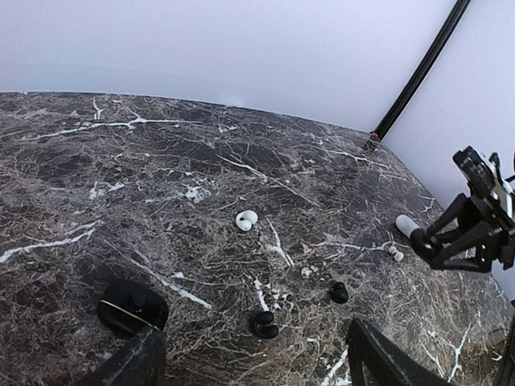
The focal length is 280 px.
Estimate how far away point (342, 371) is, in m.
0.222
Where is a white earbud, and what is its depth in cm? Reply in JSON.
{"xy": [245, 219], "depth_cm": 31.7}
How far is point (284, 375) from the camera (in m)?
0.203
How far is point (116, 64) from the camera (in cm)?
40.7
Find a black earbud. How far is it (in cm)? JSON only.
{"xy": [261, 326], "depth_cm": 22.6}
